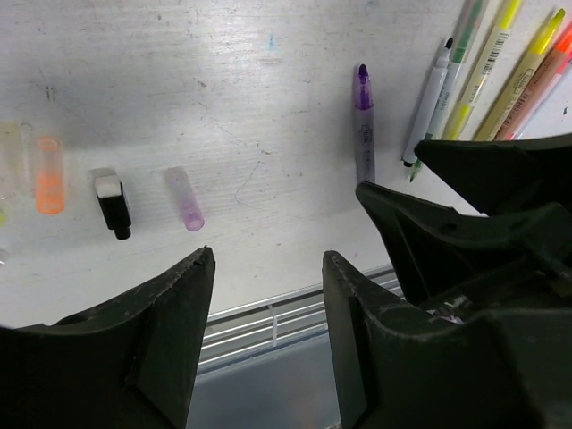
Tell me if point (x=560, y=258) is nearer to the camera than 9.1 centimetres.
no

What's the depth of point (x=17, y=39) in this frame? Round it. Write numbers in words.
fourteen centimetres

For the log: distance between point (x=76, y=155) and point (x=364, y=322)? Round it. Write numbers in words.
sixteen centimetres

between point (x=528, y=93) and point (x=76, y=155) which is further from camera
point (x=528, y=93)

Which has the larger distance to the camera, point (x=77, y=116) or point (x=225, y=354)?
point (x=225, y=354)

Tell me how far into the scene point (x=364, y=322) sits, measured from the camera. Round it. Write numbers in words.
eight centimetres

